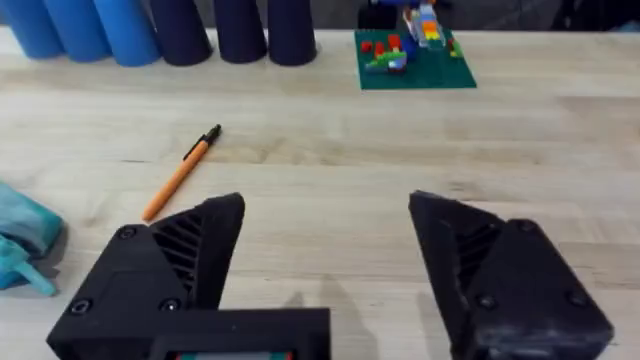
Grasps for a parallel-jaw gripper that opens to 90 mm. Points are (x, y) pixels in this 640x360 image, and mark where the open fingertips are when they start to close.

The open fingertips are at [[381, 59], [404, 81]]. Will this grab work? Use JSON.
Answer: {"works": true}

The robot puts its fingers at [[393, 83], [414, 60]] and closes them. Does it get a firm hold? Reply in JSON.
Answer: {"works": false, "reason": "blocked"}

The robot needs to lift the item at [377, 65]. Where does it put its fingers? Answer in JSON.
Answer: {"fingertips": [[355, 64], [415, 74]]}

